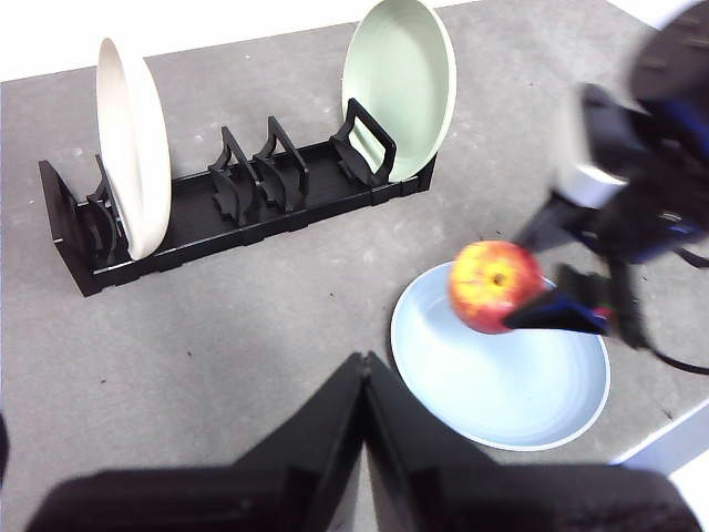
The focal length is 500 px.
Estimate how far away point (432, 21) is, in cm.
51.1
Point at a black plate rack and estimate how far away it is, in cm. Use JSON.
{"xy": [229, 205], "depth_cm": 55.6}
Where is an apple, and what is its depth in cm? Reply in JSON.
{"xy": [495, 274], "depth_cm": 37.0}
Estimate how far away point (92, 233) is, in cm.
52.2
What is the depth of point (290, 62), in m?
0.79
